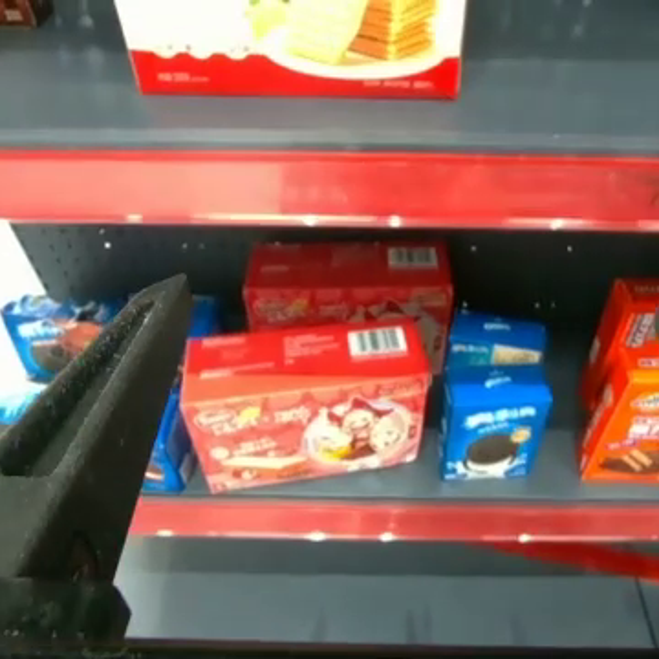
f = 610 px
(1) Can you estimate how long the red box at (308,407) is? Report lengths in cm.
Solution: About 23 cm.
